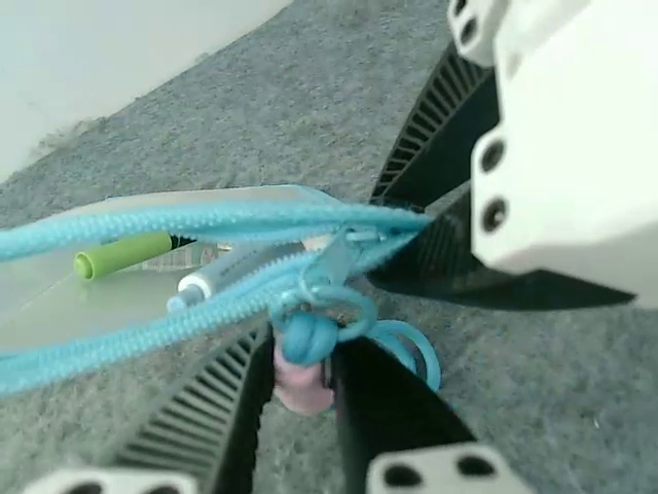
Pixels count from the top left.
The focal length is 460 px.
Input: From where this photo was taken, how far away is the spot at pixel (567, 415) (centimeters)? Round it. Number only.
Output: 18
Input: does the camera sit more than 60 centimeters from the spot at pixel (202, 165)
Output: No.
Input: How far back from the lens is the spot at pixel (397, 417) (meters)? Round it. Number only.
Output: 0.09
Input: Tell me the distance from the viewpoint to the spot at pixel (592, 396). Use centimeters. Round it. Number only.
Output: 18
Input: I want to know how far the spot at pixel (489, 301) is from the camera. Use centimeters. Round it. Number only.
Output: 9
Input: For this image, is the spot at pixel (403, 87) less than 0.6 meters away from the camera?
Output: Yes.
